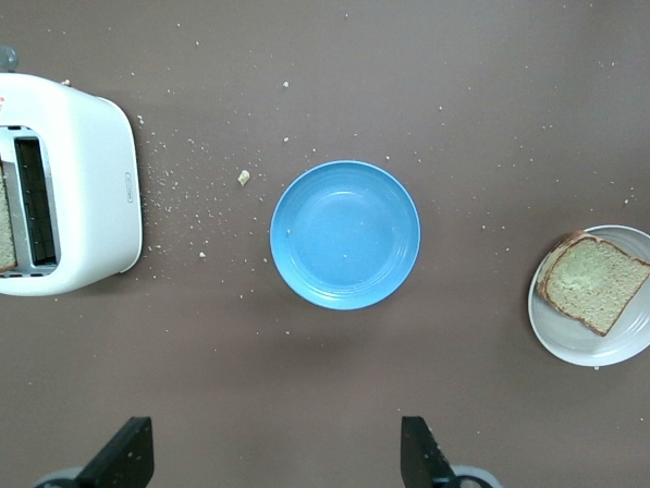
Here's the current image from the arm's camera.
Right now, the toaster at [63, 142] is 38.3 centimeters from the gripper tips.
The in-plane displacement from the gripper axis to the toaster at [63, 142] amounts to 22.8 centimeters left and 16.2 centimeters up.
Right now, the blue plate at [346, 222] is 42.9 centimeters from the gripper tips.
